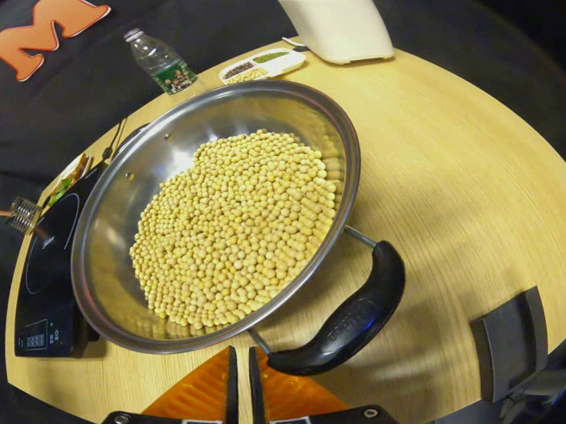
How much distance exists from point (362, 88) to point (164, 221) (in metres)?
0.31

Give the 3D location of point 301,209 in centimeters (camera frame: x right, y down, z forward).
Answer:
(1.3, -0.2, 17.8)

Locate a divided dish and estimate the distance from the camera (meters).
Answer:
(262, 67), 0.397 meters

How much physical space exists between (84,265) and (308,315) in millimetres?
199

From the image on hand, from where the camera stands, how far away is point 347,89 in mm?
301

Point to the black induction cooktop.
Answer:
[46,267]

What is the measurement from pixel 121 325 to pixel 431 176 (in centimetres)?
27.8

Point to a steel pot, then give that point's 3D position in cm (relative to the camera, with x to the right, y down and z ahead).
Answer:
(130,211), at (-16.6, -0.4, 24.5)

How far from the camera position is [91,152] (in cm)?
55.9

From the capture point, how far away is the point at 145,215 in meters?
0.25

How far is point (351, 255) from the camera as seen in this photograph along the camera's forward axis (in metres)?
0.18

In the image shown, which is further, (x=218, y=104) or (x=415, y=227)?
(x=218, y=104)

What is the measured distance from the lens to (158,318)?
0.545 ft

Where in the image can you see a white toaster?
[338,26]

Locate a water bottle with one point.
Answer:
[160,63]

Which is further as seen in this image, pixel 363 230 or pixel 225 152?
pixel 225 152

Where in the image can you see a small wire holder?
(22, 213)

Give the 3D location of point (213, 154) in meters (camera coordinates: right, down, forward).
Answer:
(-0.070, -0.069, 0.256)

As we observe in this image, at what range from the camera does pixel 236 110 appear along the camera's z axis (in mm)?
239

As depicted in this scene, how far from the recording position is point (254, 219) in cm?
19.3

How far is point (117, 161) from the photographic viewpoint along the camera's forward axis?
0.23 m

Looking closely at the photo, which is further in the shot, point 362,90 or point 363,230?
point 362,90

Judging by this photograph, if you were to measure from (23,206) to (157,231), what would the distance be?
626mm
